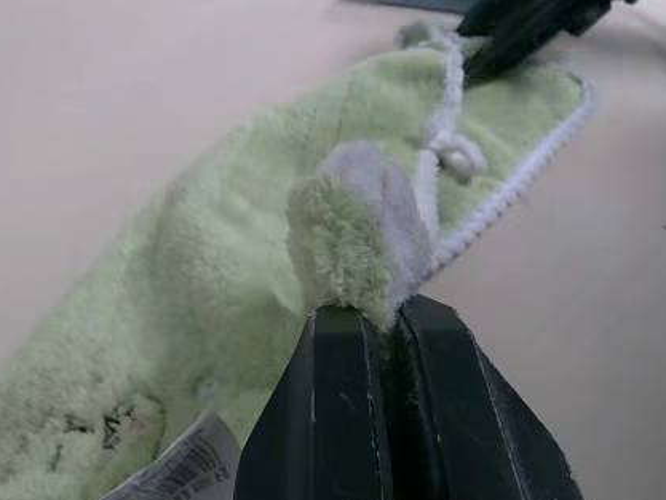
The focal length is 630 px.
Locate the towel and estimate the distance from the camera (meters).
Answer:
(356, 218), 0.095 meters

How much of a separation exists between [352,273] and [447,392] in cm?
2.6

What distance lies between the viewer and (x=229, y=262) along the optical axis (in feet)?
0.651

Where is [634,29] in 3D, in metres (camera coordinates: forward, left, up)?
(0.420, -0.200, 0.146)

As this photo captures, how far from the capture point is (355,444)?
2.47 inches

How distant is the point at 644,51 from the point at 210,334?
0.346 m

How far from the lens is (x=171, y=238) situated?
0.216m

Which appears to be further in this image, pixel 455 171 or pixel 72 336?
pixel 455 171

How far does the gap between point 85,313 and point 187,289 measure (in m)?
0.035

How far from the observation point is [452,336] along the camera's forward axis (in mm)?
77

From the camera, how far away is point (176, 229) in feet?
0.715

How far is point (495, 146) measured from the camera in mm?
303

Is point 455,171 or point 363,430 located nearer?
point 363,430

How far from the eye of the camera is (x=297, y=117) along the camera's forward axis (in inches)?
10.88

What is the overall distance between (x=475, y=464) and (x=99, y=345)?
15.3 centimetres

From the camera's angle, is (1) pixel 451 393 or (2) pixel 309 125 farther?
(2) pixel 309 125

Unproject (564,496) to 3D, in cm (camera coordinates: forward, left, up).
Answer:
(6.1, -2.3, -2.4)

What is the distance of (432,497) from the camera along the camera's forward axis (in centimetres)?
6.1
